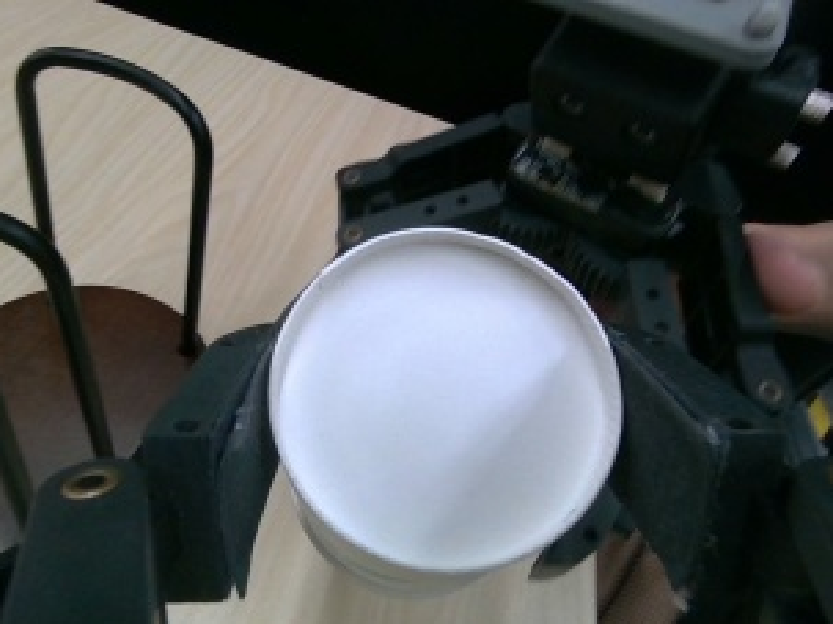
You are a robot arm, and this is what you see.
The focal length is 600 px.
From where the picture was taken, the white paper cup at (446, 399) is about 8.5 centimetres away.
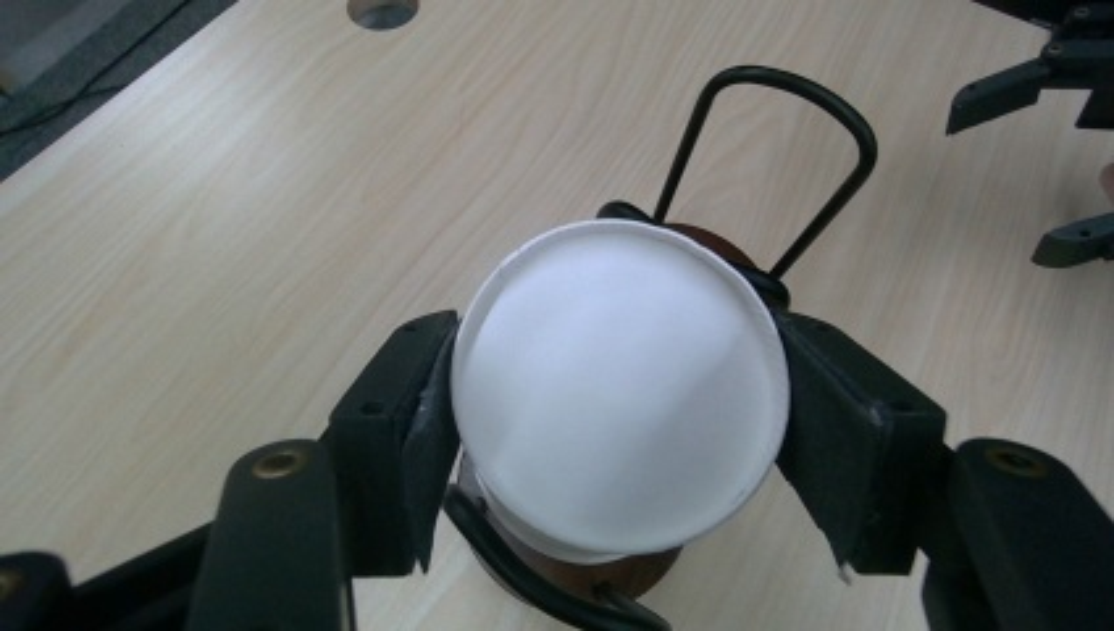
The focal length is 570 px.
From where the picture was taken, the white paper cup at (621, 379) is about 8.6 centimetres away.
